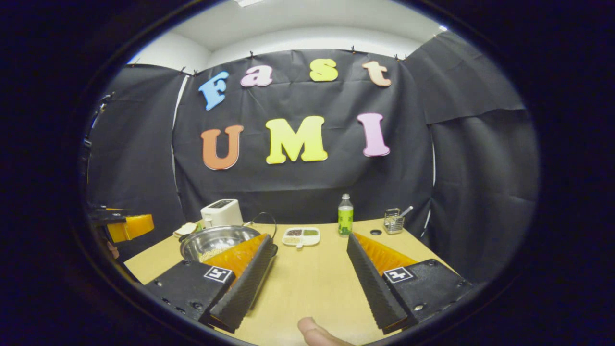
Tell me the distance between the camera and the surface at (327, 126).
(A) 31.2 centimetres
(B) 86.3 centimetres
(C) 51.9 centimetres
B
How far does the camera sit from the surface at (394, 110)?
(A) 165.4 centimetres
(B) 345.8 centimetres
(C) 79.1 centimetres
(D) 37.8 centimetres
C
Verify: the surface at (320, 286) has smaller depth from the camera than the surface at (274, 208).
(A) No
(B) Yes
B
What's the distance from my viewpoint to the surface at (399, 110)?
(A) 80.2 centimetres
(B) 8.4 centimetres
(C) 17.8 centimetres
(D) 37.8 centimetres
A
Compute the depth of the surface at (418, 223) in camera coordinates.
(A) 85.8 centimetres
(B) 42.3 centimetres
A
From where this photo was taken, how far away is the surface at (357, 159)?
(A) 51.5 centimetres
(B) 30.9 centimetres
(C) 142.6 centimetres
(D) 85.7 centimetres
D
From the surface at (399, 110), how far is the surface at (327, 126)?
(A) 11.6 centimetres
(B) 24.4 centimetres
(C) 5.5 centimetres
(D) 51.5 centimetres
D
